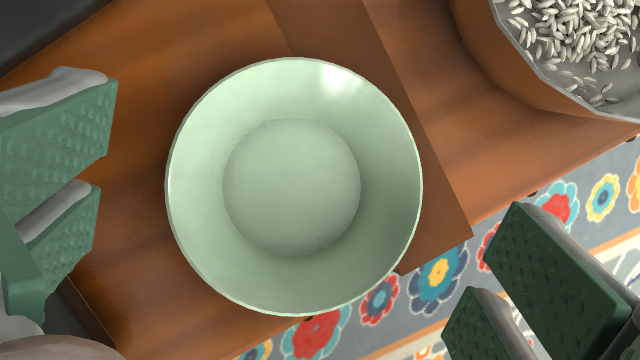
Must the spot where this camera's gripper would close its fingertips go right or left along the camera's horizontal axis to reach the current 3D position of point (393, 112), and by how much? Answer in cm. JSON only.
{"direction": "right", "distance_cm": 3.2}

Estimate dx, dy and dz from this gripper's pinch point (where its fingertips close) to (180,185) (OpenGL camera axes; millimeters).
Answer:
(-42, 11, -28)

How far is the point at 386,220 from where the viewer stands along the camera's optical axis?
6.83 inches

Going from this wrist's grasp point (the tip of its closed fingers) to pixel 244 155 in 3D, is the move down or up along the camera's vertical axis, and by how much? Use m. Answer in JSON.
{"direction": "up", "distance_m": 0.023}

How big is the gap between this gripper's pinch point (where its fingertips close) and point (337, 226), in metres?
0.06

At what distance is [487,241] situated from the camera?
802mm

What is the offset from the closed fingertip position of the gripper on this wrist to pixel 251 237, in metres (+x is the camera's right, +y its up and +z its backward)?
(-0.021, -0.009, -0.050)

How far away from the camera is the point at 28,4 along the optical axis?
0.520 feet

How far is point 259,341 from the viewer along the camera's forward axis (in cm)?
18.2

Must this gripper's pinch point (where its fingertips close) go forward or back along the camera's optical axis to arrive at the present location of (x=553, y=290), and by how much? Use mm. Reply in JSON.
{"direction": "back", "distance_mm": 23}

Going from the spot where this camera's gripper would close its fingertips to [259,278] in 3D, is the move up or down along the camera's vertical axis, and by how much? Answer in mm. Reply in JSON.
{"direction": "down", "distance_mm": 22}

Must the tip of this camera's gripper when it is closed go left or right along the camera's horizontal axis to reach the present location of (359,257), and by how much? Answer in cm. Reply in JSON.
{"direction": "right", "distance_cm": 2.0}

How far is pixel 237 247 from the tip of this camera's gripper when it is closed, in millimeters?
52

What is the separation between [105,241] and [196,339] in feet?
0.17

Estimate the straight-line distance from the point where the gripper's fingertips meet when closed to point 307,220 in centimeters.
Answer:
5.4

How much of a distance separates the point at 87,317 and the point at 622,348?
0.16m

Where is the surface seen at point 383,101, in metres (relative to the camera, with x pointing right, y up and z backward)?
(0.023, 0.028, -0.165)

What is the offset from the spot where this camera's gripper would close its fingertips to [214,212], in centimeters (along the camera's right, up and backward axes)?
(-3.4, 0.1, -4.3)

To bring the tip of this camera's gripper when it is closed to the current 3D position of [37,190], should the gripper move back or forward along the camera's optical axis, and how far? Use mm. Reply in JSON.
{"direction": "back", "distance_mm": 42}

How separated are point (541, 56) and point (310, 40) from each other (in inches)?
4.00
